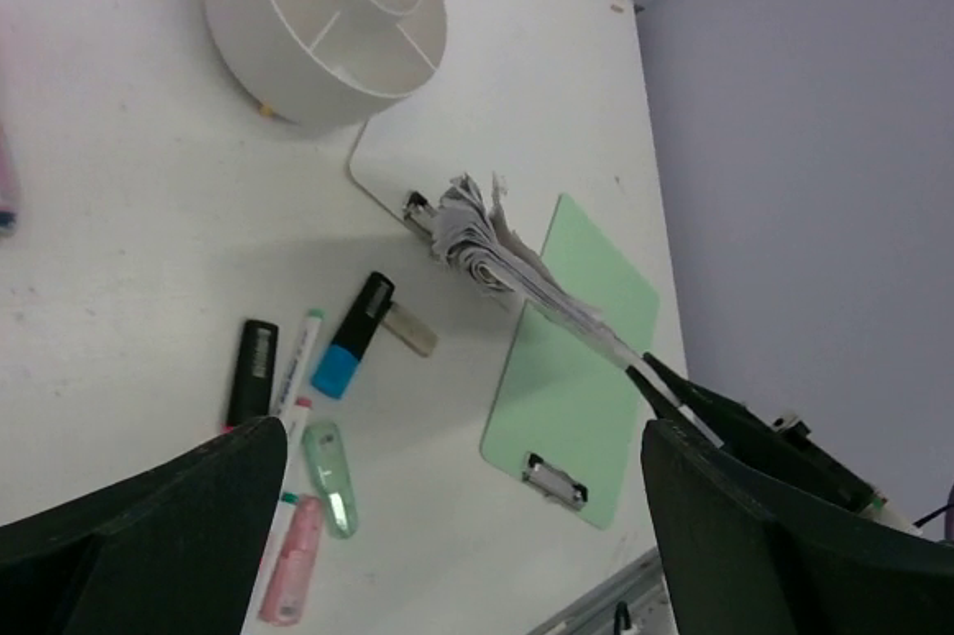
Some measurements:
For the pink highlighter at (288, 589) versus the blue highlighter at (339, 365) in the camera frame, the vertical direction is down.
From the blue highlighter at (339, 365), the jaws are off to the right as seen in the photo.
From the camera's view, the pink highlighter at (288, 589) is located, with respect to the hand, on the left.
